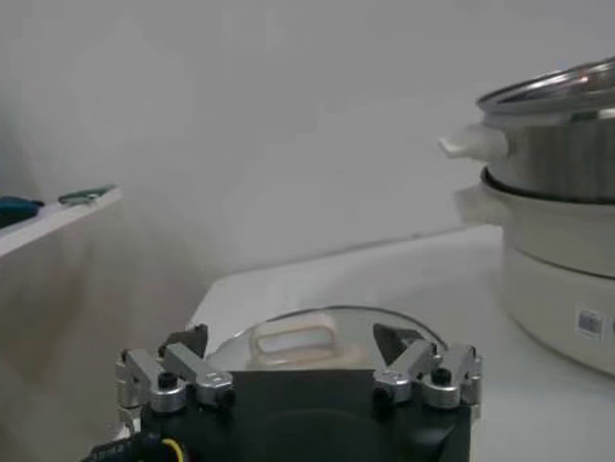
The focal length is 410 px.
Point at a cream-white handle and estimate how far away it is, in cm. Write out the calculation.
Pixel: (480, 143)
Endpoints: (442, 138), (508, 147)
Apparent size = sqrt((508 - 442)^2 + (147 - 138)^2) = 67 px
Actual size: about 5.8 cm
Distance from the camera = focal length * actual size / apparent size = 410 * 5.8 / 67 = 35.5 cm
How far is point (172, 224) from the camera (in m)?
0.782
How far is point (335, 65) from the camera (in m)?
0.648
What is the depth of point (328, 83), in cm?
65.7
